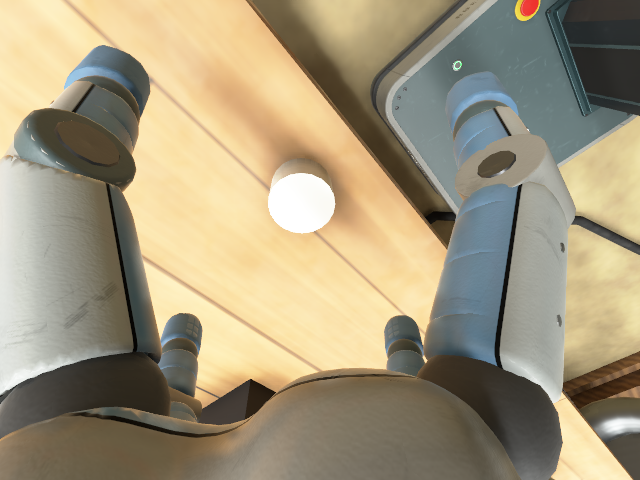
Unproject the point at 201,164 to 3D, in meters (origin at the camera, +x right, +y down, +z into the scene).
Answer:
(-0.082, -0.052, 0.214)

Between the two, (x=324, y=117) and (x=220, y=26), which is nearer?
(x=220, y=26)

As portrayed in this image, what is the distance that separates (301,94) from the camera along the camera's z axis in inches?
7.60

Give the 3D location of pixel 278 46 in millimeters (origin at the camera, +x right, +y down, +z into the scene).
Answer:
(-24, -111, 179)

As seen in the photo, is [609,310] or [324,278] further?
[609,310]

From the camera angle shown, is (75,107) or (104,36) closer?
(75,107)

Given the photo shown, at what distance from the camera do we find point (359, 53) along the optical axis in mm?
857

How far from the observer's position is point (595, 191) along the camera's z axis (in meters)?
1.134

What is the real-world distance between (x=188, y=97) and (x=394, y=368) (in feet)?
0.642

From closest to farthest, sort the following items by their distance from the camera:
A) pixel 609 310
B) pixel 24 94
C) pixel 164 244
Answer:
pixel 24 94 < pixel 164 244 < pixel 609 310

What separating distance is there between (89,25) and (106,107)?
5.45 inches

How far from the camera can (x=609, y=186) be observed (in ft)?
3.694

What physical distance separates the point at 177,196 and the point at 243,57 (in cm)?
10.6

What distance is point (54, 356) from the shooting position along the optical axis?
43 millimetres

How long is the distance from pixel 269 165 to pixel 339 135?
0.172ft

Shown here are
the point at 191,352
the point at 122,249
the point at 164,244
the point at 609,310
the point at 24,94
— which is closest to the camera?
the point at 122,249

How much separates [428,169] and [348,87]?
34.6cm

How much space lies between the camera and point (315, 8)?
0.797 metres

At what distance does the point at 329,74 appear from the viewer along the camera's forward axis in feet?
2.891

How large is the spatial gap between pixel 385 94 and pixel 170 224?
24.39 inches

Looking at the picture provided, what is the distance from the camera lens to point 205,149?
209 mm

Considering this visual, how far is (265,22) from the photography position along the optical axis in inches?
7.29

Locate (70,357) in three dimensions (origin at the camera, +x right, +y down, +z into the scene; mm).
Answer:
(-35, 17, 44)
